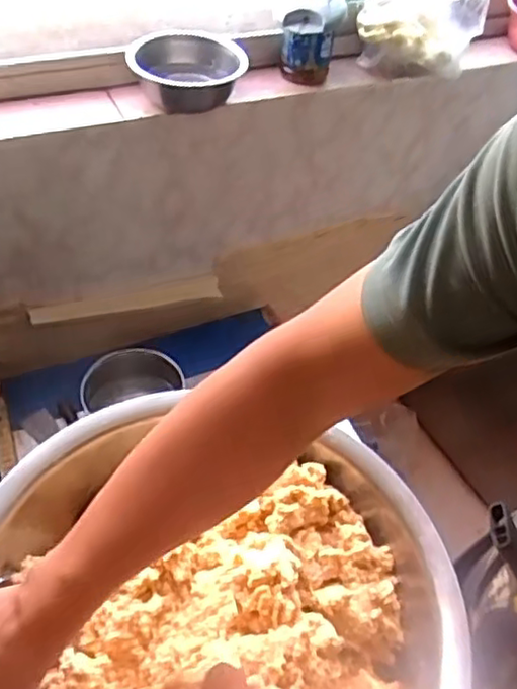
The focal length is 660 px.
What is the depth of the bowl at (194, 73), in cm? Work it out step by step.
Edge pixels: (126, 64), (249, 64)
Actual size ≈ 19.5 cm
Size in the image = 249 - 126 = 123 px
Distance = focal length · actual size / size in the image = 660 · 19.5 / 123 = 104.6 cm
